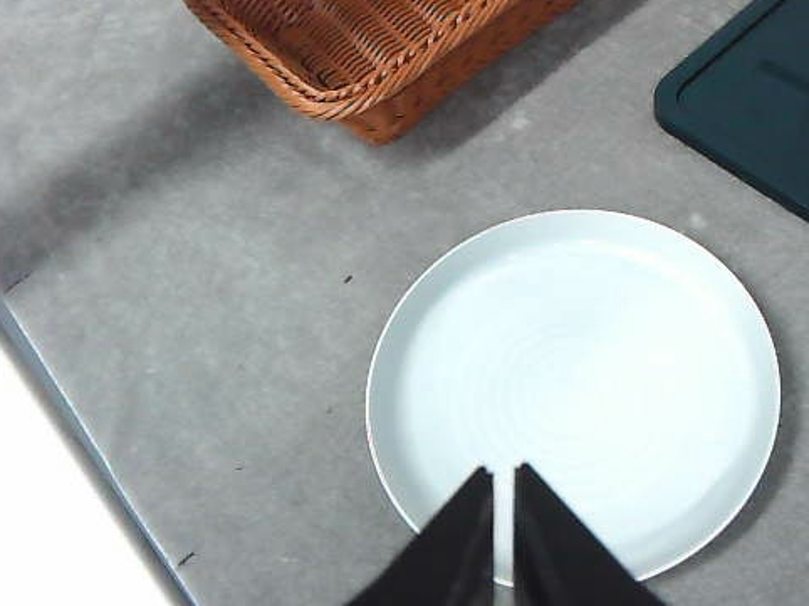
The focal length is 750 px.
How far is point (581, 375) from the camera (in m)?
0.357
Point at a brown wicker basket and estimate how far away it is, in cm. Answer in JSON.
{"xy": [361, 46], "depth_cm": 49.3}
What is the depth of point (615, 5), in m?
0.479
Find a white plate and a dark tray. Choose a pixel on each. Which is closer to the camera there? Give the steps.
White plate: at (584, 344), depth ≈ 36.4 cm
Dark tray: at (767, 99), depth ≈ 41.6 cm
Comparison: 36.4 < 41.6
Answer: white plate
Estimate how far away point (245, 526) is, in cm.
35.5
